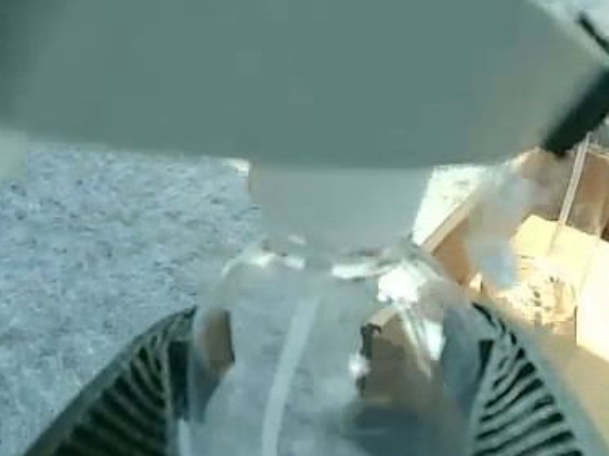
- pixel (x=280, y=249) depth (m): 0.106
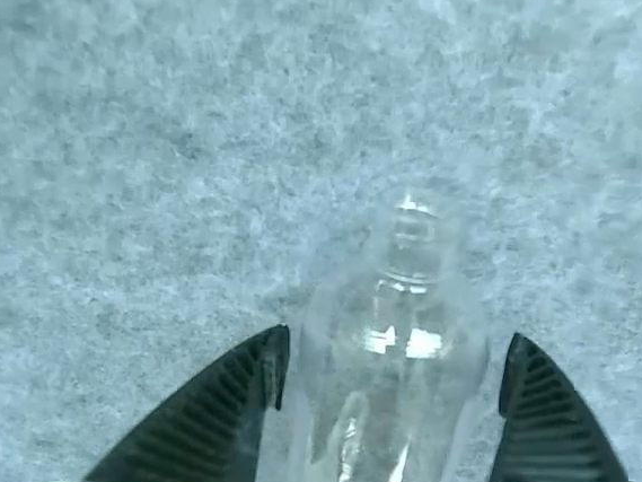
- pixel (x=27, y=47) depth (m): 0.112
